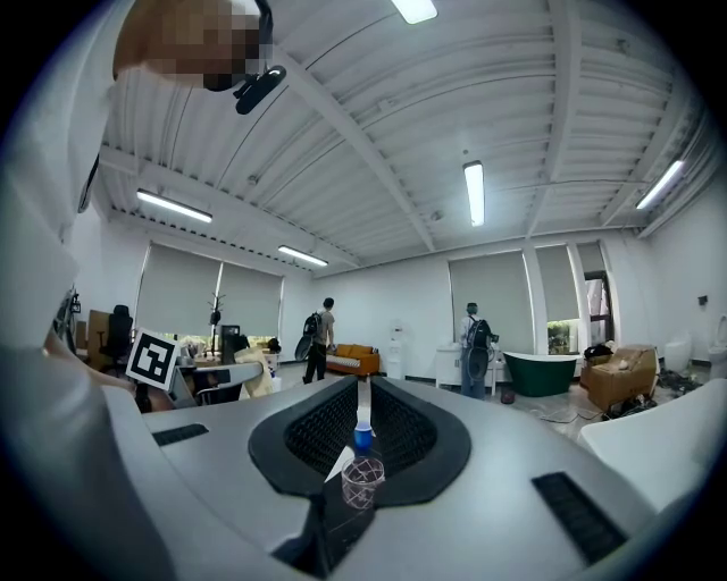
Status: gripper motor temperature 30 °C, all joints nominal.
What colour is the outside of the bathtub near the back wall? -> Dark green
Measure how far the surface at (299, 201) and the blue cup seen at (361, 437) are from each other. -> roughly 265 centimetres
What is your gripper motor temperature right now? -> 30 °C
Find the difference in distance from the camera, the surface at (506, 179) versus the blue cup seen at (361, 437). -> roughly 114 centimetres
ok so the surface at (320, 285) and the surface at (249, 260), which one is further away from the camera in this shot -> the surface at (320, 285)
What's the range from the camera to the surface at (326, 198)? -> roughly 217 centimetres
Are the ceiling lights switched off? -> No, the ceiling lights are on.
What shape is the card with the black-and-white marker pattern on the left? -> Square
